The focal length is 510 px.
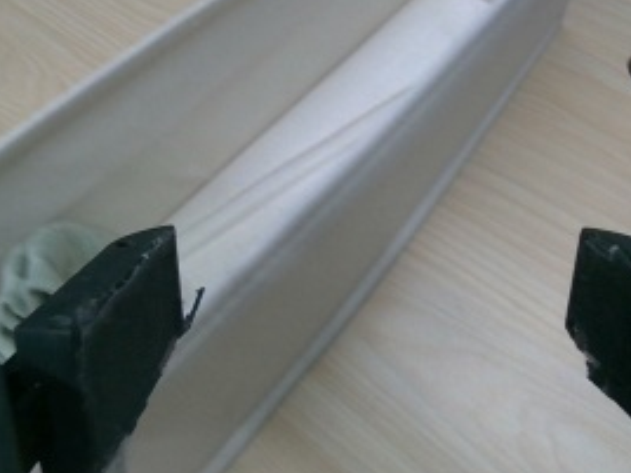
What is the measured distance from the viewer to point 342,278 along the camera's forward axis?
22.0 cm

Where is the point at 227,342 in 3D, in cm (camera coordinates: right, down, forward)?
(-2.7, 3.3, 16.0)

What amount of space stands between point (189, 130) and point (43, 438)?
0.656ft

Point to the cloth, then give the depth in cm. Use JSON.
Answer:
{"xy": [41, 278], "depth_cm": 18.5}

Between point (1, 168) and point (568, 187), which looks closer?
point (1, 168)

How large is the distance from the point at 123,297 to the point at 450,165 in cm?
23.7

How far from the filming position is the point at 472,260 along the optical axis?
262mm

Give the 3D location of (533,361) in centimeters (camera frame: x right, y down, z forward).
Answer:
(10.0, 5.7, 23.4)

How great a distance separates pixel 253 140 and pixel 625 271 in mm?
241

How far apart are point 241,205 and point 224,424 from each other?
0.385 feet

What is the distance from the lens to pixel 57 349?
6.5cm

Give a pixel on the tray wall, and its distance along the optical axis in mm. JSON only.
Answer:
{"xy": [384, 248], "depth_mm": 254}

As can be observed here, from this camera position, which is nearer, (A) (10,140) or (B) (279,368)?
(A) (10,140)

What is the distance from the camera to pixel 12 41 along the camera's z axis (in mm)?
373

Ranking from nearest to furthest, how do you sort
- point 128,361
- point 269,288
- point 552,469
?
point 128,361 < point 269,288 < point 552,469

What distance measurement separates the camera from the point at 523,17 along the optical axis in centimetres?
25.1

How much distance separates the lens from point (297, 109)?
0.31 m

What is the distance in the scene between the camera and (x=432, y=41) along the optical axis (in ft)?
1.12

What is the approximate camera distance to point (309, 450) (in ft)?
0.71
